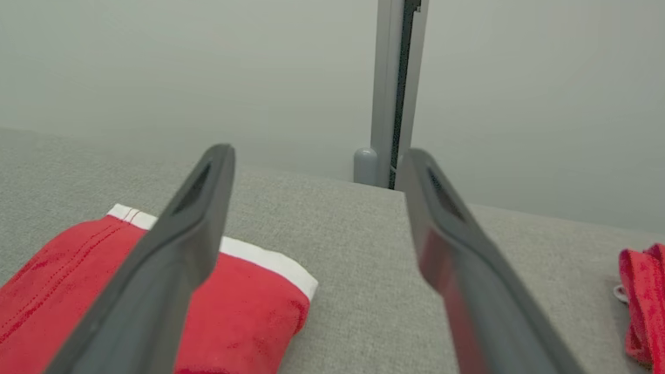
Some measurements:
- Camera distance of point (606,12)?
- Looking through the camera, point (606,12) is about 50.9 centimetres away.
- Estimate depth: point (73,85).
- The z-distance from the camera to point (73,85) is 83.0 centimetres.
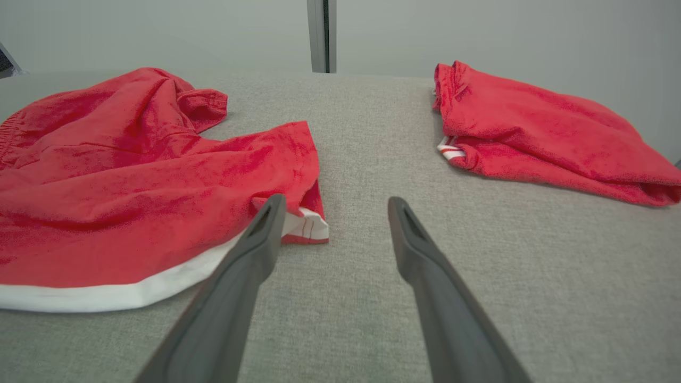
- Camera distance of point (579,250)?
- Looking through the camera, point (579,250) is about 17.5 centimetres away.
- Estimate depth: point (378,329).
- The z-distance from the camera to point (378,329) is 14.3 centimetres.
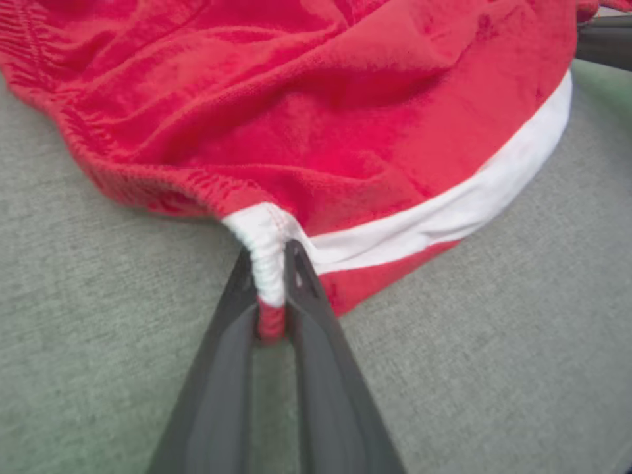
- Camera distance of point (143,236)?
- Looking through the camera, point (143,236) is about 10.0 centimetres away.
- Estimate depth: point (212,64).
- The z-distance from the camera to point (212,64) is 11.4 centimetres.
